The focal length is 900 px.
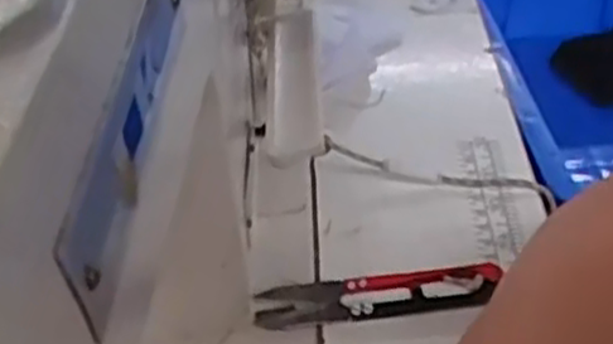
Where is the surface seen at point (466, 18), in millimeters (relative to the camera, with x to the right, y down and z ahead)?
(103, -99, 579)

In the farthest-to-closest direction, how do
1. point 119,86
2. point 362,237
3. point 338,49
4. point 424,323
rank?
point 338,49, point 362,237, point 424,323, point 119,86

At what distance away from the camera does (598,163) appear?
2.954 ft

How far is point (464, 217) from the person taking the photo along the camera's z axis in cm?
44.0

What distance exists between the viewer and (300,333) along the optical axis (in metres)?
0.38

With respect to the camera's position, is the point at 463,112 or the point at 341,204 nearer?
the point at 341,204

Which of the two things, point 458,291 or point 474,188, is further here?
point 474,188

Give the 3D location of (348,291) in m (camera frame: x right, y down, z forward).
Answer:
(0.018, 0.052, 0.392)

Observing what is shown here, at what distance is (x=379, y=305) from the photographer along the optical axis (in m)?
0.39

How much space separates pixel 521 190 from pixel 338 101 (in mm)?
117

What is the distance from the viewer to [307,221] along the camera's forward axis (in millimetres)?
441

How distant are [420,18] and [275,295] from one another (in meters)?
0.26

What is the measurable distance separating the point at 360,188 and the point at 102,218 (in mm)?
291

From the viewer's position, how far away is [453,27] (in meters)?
0.58

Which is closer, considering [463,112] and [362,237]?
[362,237]

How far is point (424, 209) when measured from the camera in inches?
17.49

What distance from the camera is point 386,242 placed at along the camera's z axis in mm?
434

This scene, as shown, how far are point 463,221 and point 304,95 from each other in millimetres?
104

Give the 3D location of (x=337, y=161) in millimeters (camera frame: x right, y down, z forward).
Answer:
(16, -5, 458)

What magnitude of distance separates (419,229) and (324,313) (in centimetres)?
7.5

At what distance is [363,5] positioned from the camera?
0.57m

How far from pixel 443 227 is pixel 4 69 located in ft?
1.04

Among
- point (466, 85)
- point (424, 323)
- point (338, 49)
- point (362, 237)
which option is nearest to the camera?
point (424, 323)
